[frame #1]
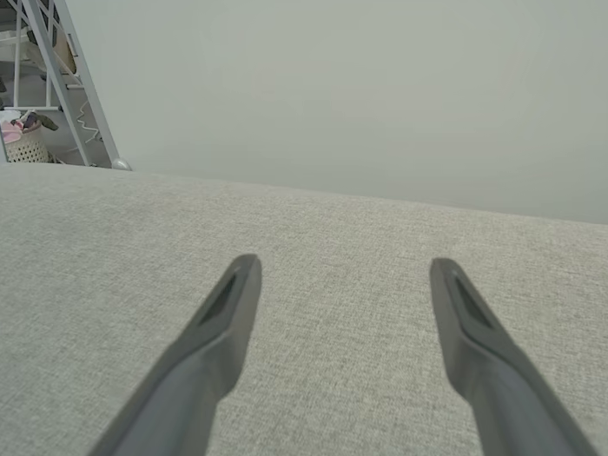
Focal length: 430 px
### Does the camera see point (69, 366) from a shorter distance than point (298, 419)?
Nope.

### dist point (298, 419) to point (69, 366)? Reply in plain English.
Somewhere around 0.112 metres.

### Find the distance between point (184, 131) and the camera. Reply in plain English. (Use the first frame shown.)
Roughly 0.675 metres from the viewpoint.

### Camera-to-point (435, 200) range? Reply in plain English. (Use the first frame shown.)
Depth: 0.533 metres.

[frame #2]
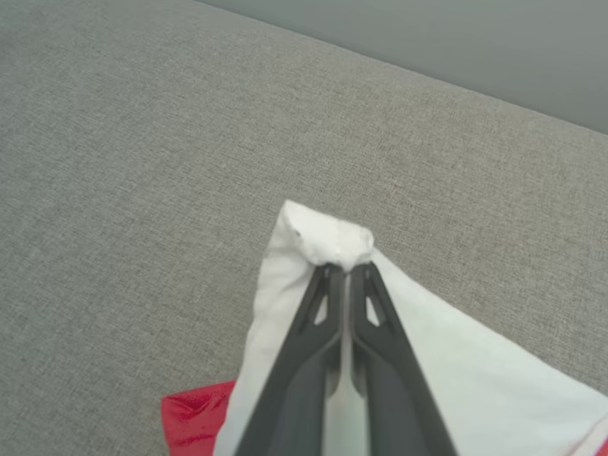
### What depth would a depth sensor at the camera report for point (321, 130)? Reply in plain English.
0.265 metres.

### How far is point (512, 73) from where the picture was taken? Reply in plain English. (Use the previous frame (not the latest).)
Maybe 0.420 metres.

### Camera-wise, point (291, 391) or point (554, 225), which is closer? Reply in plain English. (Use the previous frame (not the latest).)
Pretty sure it's point (291, 391).

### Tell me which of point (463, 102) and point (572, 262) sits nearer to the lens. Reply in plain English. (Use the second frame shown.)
It looks like point (572, 262) is nearer.

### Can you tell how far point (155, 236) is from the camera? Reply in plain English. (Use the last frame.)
Approximately 0.232 metres.

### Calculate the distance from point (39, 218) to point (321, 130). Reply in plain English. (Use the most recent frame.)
About 0.167 metres.

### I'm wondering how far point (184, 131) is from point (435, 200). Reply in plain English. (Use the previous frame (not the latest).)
Close to 0.396 metres.

